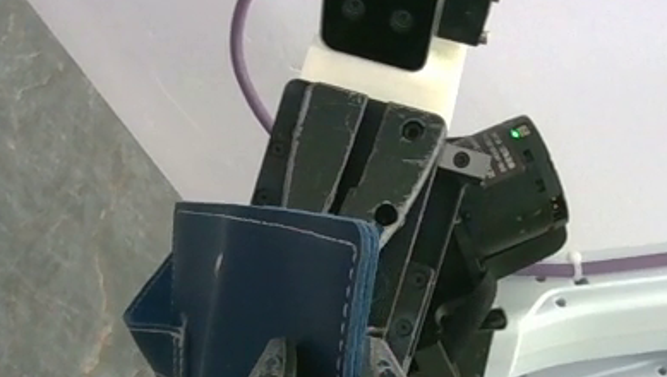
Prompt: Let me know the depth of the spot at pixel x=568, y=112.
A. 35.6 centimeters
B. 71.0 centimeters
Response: B

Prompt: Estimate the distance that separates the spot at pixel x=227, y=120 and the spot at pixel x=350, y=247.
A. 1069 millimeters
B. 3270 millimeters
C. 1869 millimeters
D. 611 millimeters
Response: D

